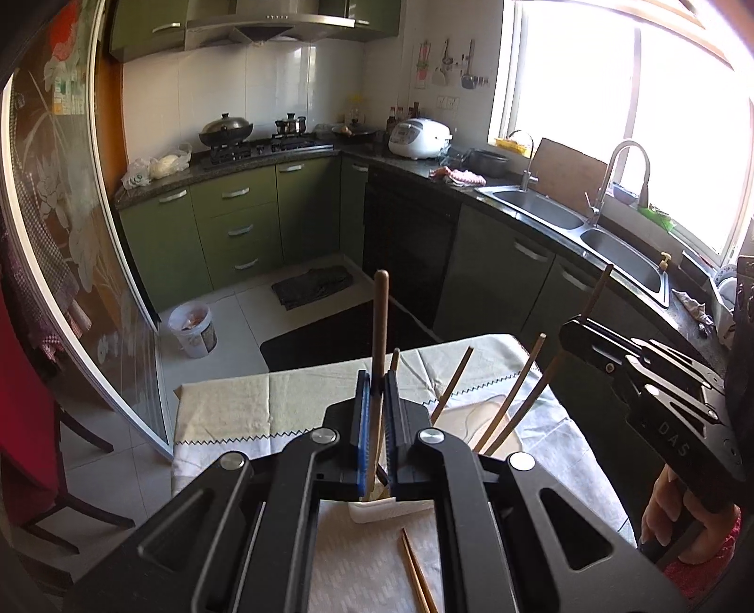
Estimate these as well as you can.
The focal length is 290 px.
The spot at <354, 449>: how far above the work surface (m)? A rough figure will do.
Measured up from the work surface, the spot at <354, 449> is at 0.28 metres.
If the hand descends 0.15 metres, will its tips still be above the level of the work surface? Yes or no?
yes
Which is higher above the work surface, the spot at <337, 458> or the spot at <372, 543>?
Of the spot at <337, 458> and the spot at <372, 543>, the spot at <337, 458> is higher.
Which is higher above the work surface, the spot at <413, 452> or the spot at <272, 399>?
The one that's higher is the spot at <413, 452>.
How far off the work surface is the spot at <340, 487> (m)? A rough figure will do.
Relative to the work surface, the height of the spot at <340, 487> is 0.28 metres.
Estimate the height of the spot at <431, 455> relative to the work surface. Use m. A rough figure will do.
Measured up from the work surface, the spot at <431, 455> is at 0.28 metres.
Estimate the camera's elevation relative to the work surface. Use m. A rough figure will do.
The camera is 0.36 metres above the work surface.
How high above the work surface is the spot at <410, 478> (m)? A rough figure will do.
Relative to the work surface, the height of the spot at <410, 478> is 0.28 metres.
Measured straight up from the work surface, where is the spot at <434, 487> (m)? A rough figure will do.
Measured up from the work surface, the spot at <434, 487> is at 0.28 metres.
